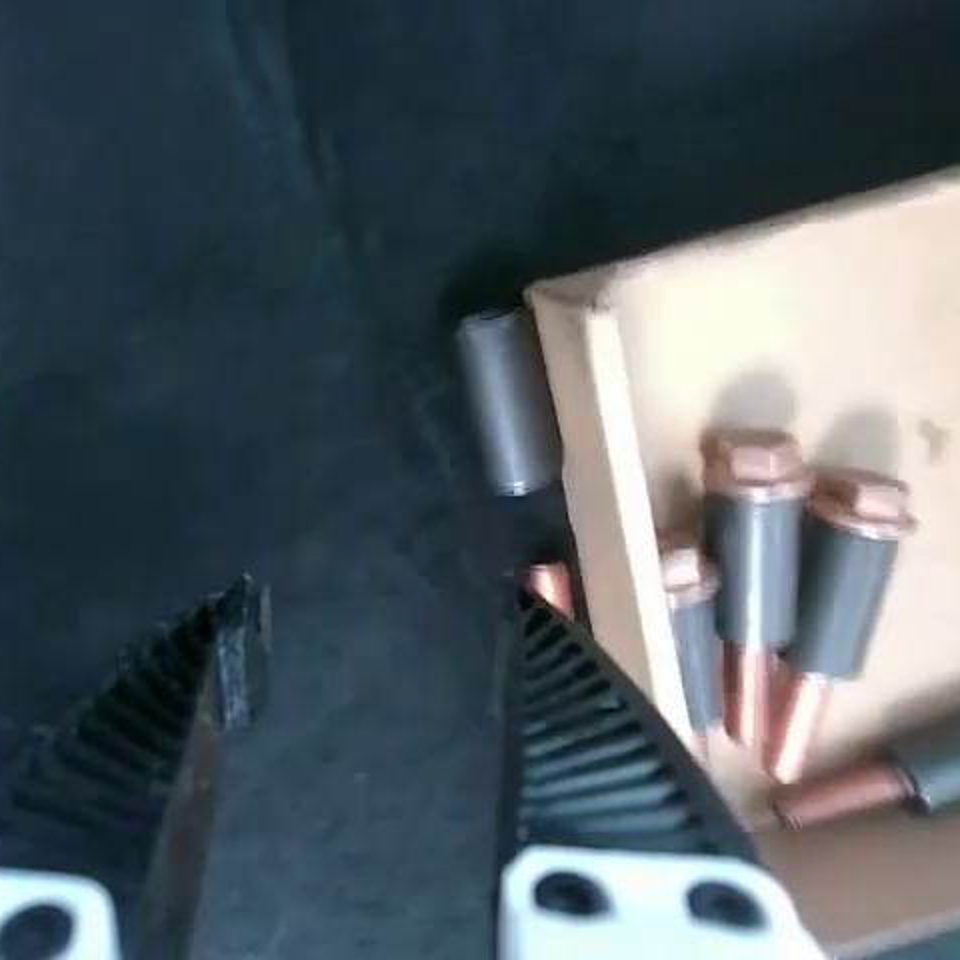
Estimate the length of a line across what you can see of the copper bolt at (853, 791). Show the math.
Actual span ~ 3.3 cm
Endpoints: (775, 811), (907, 778)
Span in the image = sqrt((907 - 775)**2 + (811 - 778)**2) = 136 px
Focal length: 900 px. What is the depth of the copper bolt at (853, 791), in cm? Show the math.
Distance from the camera = focal length * actual span / span in the image = 900 * 3.3 / 136 = 21.8 cm
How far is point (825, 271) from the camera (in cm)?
19.3
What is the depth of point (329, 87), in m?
0.176
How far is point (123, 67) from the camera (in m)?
0.172
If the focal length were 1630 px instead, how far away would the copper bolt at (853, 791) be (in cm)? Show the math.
Distance from the camera = focal length * actual span / span in the image = 1630 * 3.3 / 136 = 39.6 cm
